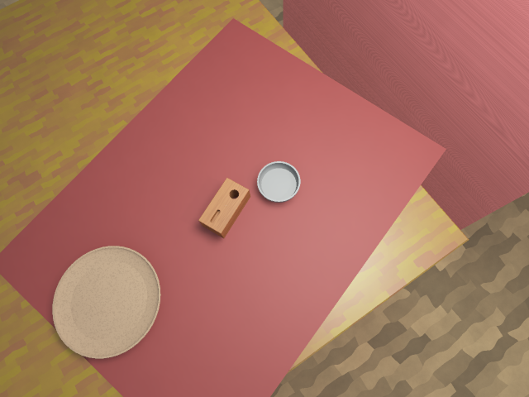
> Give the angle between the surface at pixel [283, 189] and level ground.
Approx. 0°.
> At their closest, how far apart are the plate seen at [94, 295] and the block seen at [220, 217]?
Approx. 8.9 cm.
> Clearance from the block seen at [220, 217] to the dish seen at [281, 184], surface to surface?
Approx. 1.4 cm.
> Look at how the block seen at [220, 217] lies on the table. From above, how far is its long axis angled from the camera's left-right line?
Approx. 59°.
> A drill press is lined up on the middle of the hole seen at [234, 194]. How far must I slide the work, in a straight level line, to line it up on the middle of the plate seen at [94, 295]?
Approx. 22.5 cm.
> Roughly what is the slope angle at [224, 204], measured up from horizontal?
Approx. 0°.
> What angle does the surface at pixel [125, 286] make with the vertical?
Approx. 90°.
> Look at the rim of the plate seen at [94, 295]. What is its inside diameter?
Approx. 14.4 cm.
